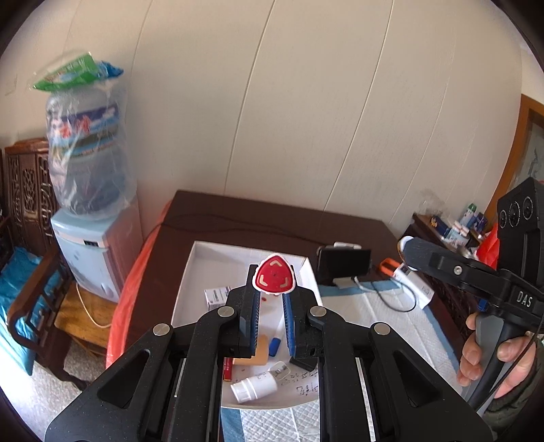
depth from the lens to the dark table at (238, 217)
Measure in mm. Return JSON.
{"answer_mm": 589}
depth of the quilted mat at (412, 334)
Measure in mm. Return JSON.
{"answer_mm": 365}
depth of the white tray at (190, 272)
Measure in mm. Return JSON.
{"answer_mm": 377}
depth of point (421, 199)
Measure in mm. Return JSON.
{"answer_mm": 849}
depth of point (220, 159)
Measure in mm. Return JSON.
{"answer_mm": 644}
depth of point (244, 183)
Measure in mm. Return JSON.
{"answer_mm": 706}
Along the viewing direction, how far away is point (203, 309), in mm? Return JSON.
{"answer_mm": 330}
